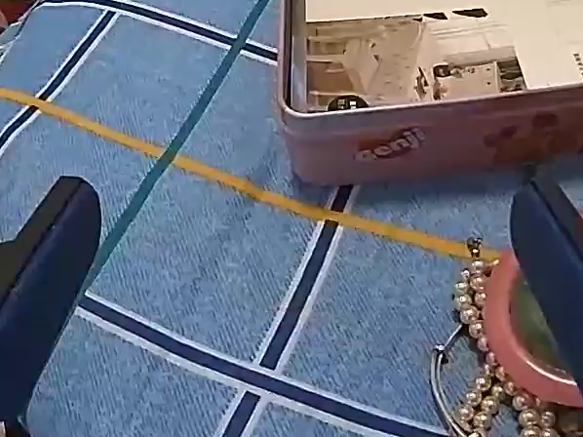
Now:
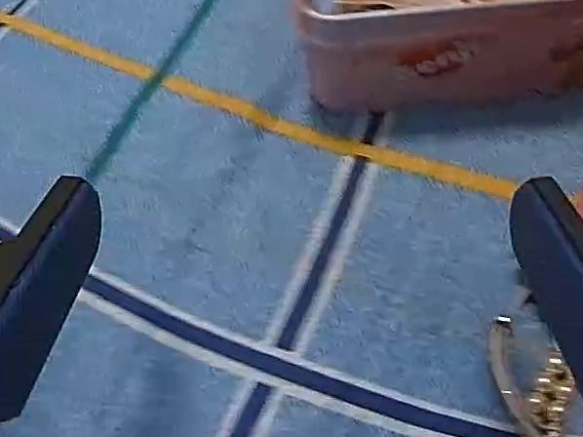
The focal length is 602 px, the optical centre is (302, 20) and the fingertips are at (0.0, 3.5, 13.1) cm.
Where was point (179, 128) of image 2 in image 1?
[185, 198]
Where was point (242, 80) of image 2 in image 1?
[235, 158]
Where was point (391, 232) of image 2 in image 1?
[354, 280]
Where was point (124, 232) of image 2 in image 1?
[142, 280]
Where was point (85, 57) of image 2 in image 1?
[106, 138]
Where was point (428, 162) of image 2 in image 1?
[385, 225]
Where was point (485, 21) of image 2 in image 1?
[431, 116]
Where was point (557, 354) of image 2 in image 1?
[484, 374]
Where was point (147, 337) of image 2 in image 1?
[162, 358]
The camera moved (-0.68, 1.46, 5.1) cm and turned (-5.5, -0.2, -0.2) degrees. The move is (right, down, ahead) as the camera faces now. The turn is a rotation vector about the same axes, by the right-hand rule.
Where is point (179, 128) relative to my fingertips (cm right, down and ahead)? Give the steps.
In image 1: (185, 198)
Lens distortion: too large to triangulate
Depth by eye ≈ 20.0 cm
Right of the camera ≈ -4.2 cm
Down from the camera ≈ 3.7 cm
Offset = (right, down, depth) - fingertips = (-4.2, 3.7, 20.0) - (0.0, 3.5, 13.1) = (-4.2, 0.2, 6.9) cm
Would the fingertips close on that exact spot? no
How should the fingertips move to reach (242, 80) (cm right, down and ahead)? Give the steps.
In image 1: (235, 158)
Lens distortion: too large to triangulate
Depth by eye ≈ 21.7 cm
Right of the camera = (x - centre x) * depth / focal length = (242 - 302) * 21.7 / 602 = -2.2 cm
Down from the camera = (y - centre y) * depth / focal length = (80 - 20) * 21.7 / 602 = 2.2 cm
Offset = (right, down, depth) - fingertips = (-2.2, 2.2, 21.7) - (0.0, 3.5, 13.1) = (-2.2, -1.3, 8.6) cm
Would the fingertips close on that exact spot? no
